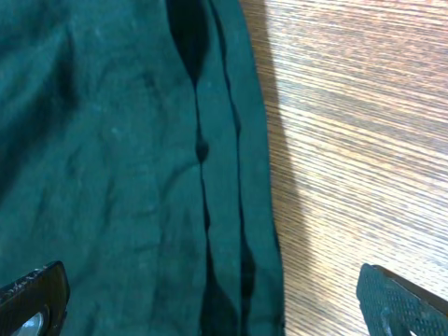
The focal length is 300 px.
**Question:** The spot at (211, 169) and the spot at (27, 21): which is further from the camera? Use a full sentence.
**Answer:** Comparing the spot at (27, 21) and the spot at (211, 169), the more distant object is the spot at (27, 21).

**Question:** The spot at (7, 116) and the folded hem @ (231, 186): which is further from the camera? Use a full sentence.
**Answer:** Comparing the folded hem @ (231, 186) and the spot at (7, 116), the more distant object is the spot at (7, 116).

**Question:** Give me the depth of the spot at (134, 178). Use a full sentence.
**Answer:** The spot at (134, 178) lies at roughly 0.188 m from the camera.

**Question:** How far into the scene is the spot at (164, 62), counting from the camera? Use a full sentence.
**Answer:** From where the picture was taken, the spot at (164, 62) is about 0.179 m away.

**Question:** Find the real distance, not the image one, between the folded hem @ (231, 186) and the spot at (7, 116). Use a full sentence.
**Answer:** The vector from the folded hem @ (231, 186) to the spot at (7, 116) has a length of 0.165 m.

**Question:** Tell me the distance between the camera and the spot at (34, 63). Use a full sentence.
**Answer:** In camera coordinates, the spot at (34, 63) has a depth of 0.203 m.

